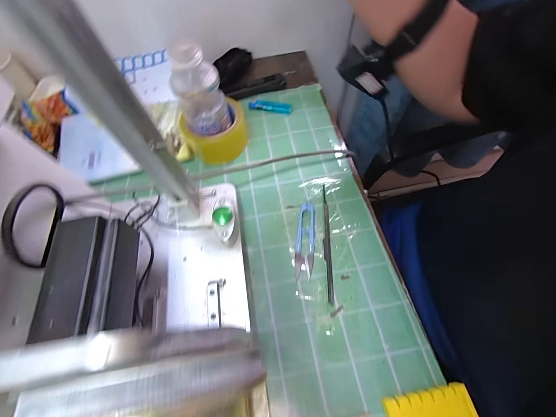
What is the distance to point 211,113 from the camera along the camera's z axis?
34.8 cm

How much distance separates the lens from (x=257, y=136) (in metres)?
0.423

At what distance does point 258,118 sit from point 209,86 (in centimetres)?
13.3

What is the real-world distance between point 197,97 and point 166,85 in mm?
194

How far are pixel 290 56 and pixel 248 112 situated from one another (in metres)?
0.185

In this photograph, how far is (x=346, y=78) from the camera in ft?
0.962

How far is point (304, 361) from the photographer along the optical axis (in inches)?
10.52

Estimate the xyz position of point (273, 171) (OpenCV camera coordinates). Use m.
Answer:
(-0.007, -0.058, 0.387)

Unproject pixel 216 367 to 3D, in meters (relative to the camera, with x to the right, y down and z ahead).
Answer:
(-0.028, 0.073, 0.114)

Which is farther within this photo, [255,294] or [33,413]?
[255,294]

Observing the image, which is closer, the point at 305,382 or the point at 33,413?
the point at 33,413

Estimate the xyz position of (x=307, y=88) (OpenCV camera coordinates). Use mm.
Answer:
(55, -227, 469)

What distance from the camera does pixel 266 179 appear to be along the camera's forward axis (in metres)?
0.382

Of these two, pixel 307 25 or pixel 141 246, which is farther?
pixel 307 25

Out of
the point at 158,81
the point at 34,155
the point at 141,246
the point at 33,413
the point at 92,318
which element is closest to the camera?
the point at 33,413

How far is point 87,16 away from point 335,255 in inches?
22.18

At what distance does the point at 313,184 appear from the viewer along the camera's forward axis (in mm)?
371

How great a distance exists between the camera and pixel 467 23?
0.271 meters

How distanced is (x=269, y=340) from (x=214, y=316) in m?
0.068

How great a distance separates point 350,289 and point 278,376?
12.5cm

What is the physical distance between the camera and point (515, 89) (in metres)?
0.242

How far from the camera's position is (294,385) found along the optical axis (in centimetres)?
25.7

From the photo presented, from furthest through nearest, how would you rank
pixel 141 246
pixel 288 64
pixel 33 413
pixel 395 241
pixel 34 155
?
pixel 288 64 > pixel 395 241 > pixel 141 246 > pixel 34 155 > pixel 33 413
